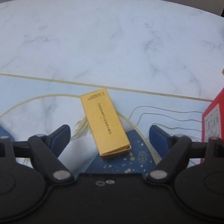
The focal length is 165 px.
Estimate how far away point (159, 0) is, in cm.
37.3
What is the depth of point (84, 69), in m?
0.24
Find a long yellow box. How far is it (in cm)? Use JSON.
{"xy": [105, 123], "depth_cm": 15.9}
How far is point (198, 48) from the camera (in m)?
0.27
